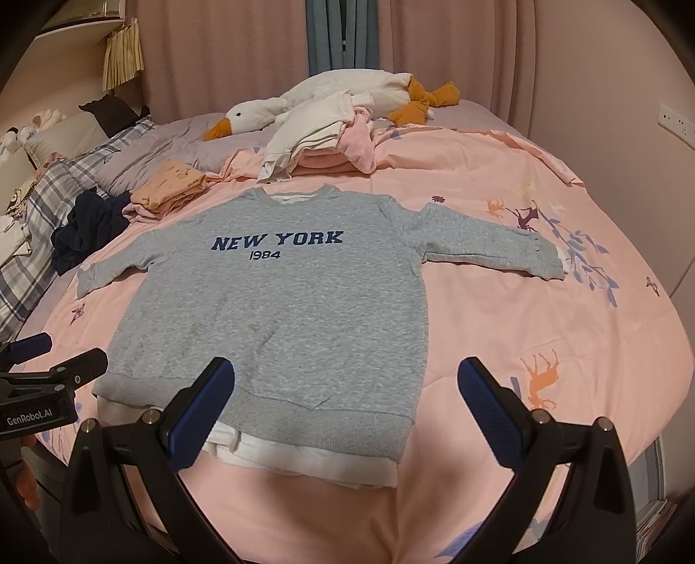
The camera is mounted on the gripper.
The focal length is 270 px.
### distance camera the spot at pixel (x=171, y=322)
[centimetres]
29.6 cm

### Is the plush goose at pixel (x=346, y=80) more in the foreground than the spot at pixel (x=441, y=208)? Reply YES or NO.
NO

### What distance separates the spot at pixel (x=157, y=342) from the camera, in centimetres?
27.2 cm

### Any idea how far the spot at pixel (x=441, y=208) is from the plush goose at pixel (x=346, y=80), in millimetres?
656 mm

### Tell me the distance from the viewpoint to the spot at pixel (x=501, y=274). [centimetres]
33.6 cm

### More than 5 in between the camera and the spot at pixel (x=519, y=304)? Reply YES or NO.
YES

